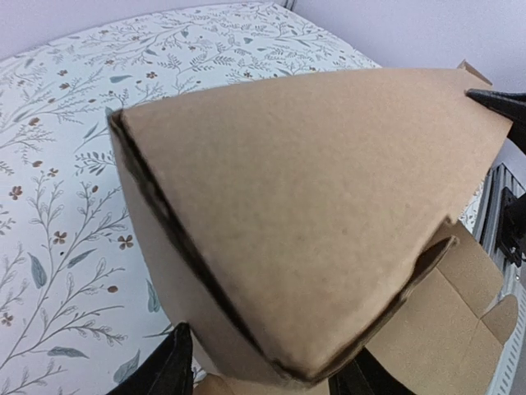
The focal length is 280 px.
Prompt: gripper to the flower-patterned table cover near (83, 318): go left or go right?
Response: Left

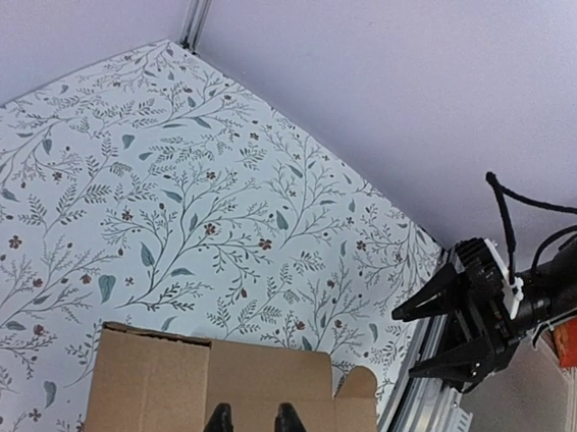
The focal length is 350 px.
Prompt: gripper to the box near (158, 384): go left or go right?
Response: Left

